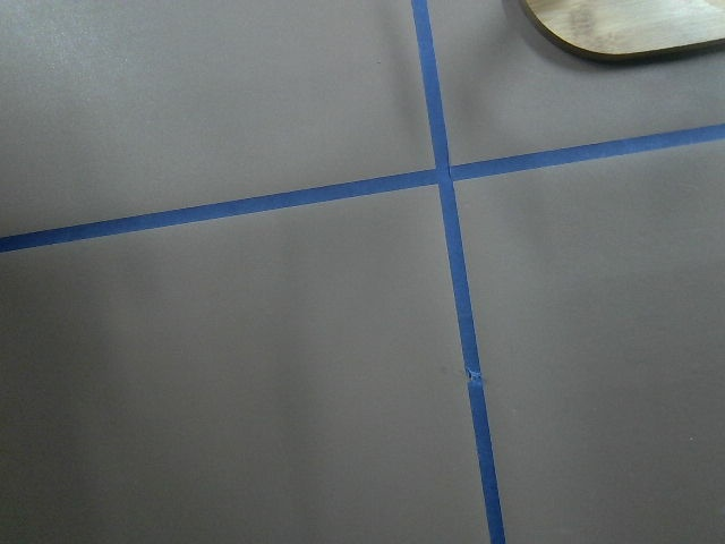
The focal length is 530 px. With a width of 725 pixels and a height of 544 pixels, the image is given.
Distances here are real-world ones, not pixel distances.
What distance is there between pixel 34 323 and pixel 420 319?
0.264m

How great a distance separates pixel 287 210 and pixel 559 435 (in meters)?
0.234

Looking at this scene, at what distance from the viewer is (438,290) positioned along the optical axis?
349mm

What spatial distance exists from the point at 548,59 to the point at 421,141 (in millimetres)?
97

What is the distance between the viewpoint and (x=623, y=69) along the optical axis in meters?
0.340

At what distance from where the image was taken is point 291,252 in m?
0.352

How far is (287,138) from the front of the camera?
0.350 metres

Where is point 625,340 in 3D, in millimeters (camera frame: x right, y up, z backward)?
(172, -43, -344)

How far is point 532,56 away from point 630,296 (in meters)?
0.169

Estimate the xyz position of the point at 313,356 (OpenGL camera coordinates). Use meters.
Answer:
(-0.033, -0.054, -0.353)

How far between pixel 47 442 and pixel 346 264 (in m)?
0.240

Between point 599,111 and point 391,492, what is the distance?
28.5 centimetres

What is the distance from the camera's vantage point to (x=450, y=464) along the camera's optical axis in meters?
0.351

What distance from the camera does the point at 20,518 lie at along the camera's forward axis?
36.3cm

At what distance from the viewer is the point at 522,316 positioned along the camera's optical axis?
13.65 inches

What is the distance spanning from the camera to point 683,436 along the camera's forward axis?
0.344m

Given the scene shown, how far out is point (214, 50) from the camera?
1.151 ft

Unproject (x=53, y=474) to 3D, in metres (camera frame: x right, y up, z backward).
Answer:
(-0.213, -0.137, -0.362)
